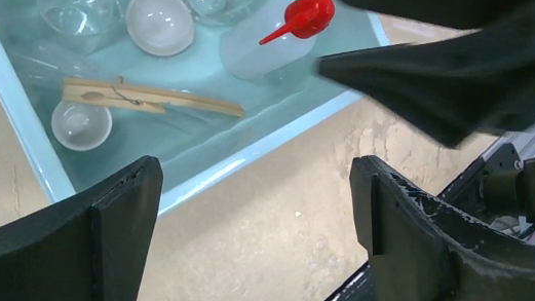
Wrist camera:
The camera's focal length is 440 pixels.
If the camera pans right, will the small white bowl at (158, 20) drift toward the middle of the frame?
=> no
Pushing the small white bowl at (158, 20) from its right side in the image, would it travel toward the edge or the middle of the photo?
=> the edge
